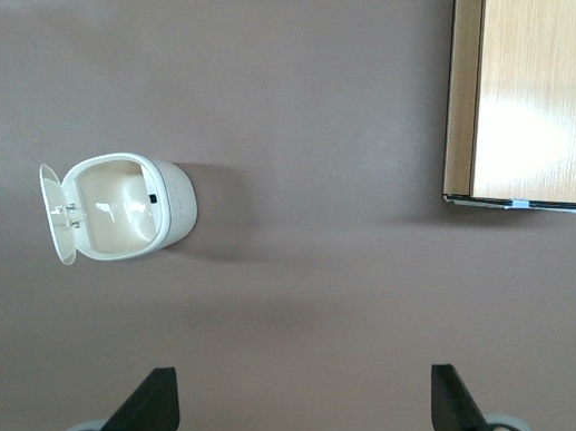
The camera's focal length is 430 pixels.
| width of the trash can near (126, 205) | 12.9cm |
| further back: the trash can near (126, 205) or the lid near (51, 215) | the trash can |
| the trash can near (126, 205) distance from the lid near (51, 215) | 10.8cm |
